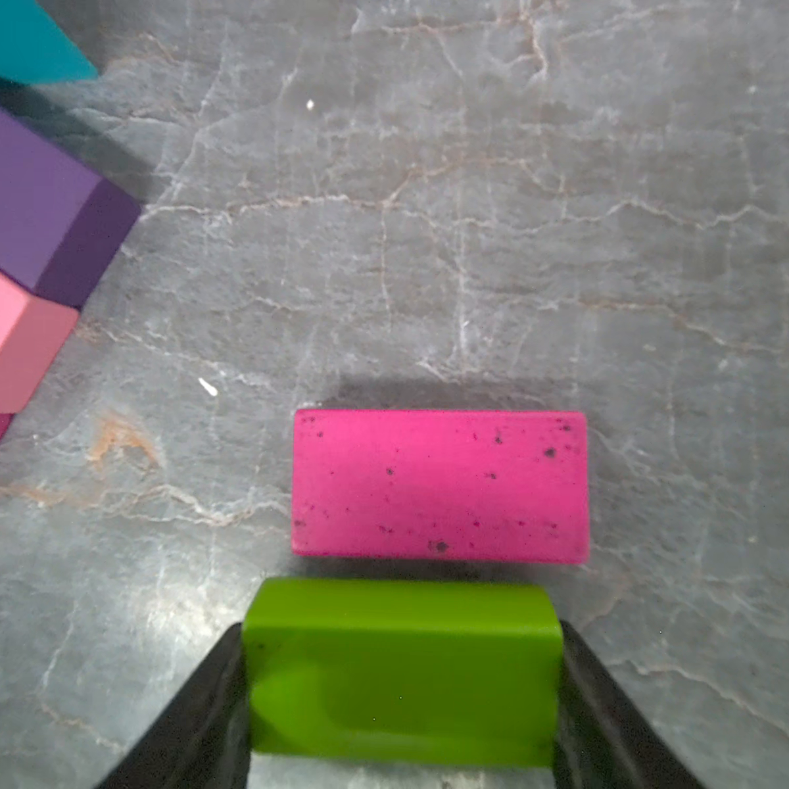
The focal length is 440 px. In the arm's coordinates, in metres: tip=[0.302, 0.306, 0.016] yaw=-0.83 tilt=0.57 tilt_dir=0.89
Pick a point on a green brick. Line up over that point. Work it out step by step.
Green brick: pixel (400, 669)
Spot straight below the gripper: (401, 644)
Gap right in the picture: about 0.001 m
Gap up in the picture: about 0.001 m
Picture right, in the arm's axes = (cos(yaw), sin(yaw)) = (cos(-0.83), sin(-0.83)) = (0.675, -0.738)
Picture up, in the arm's axes = (-sin(yaw), cos(yaw)) = (0.738, 0.675)
Move = gap right * picture right + gap up * picture up = 0.001 * (0.675, -0.738) + 0.001 * (0.738, 0.675) = (0.001, 0.000) m
Target = tip + move = (0.302, 0.306) + (0.001, 0.000) = (0.303, 0.306) m
Distance to move = sqrt(0.001^2 + 0.000^2) = 0.001 m
Lined up to begin with (within 0.02 m)? 0.001 < 0.02, so yes
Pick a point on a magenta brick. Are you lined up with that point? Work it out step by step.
Magenta brick: pixel (440, 487)
Spot straight below the gripper: (401, 644)
Gap right in the picture: about 0.008 m
Gap up in the picture: about 0.032 m
Picture right, in the arm's axes = (cos(yaw), sin(yaw)) = (cos(-0.83), sin(-0.83)) = (0.675, -0.738)
Picture up, in the arm's axes = (-sin(yaw), cos(yaw)) = (0.738, 0.675)
Move = gap right * picture right + gap up * picture up = 0.008 * (0.675, -0.738) + 0.032 * (0.738, 0.675) = (0.029, 0.016) m
Target = tip + move = (0.302, 0.306) + (0.029, 0.016) = (0.331, 0.322) m
Distance to move = sqrt(0.029^2 + 0.016^2) = 0.033 m
Lined up (within 0.02 m)? 0.033 >= 0.02, so no
